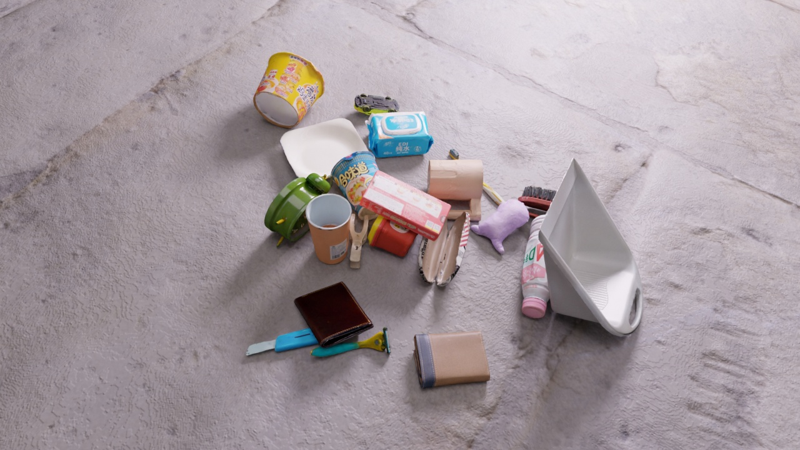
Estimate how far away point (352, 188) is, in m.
1.07
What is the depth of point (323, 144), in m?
1.18
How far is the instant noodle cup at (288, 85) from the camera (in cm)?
124.6
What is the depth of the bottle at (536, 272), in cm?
104.0
